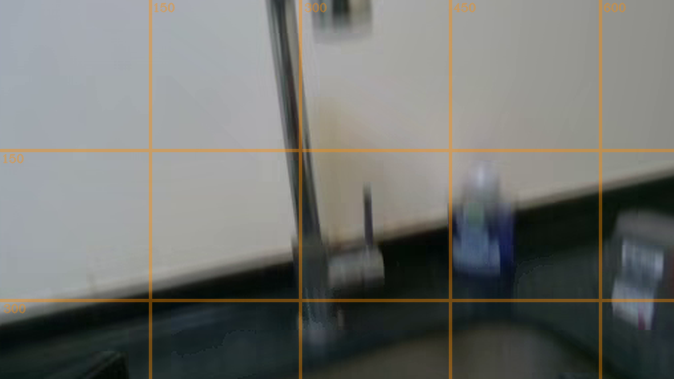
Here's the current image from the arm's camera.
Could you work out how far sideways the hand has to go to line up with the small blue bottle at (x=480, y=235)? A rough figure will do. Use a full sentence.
To line the gripper up with the small blue bottle at (x=480, y=235), it needs to move 6 inches to the right.
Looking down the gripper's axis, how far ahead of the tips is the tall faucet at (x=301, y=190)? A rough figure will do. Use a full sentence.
The along-axis distance from the fingertips to the tall faucet at (x=301, y=190) works out to 12 inches.
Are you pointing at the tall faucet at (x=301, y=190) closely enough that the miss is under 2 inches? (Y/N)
N
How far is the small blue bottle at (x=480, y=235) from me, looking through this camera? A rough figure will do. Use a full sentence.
From where the picture was taken, the small blue bottle at (x=480, y=235) is about 20 inches away.
